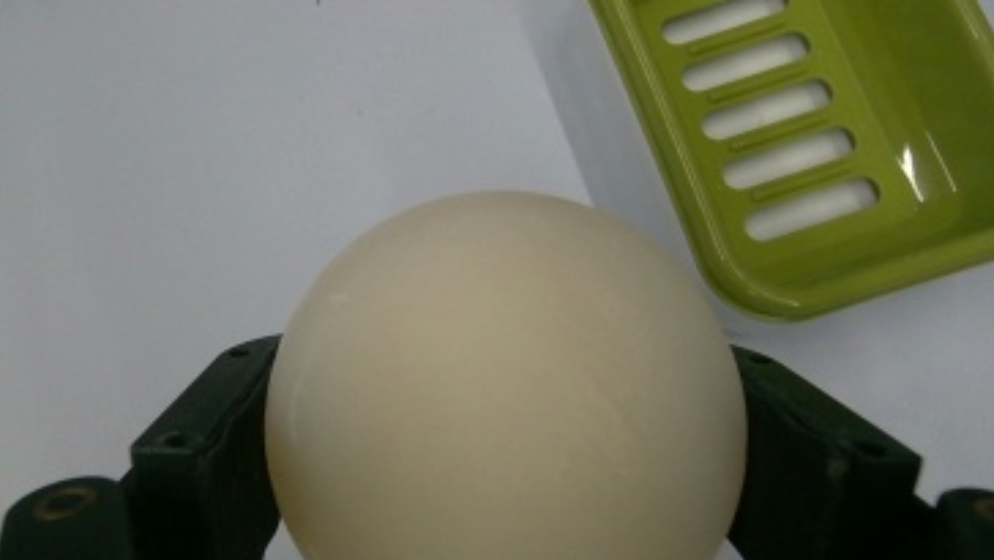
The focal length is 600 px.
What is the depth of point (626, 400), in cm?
7.0
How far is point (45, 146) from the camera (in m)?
0.211
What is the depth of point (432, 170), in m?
0.198
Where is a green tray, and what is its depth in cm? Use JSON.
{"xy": [831, 143], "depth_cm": 18.4}
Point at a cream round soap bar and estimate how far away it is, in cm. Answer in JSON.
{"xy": [506, 405], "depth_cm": 6.9}
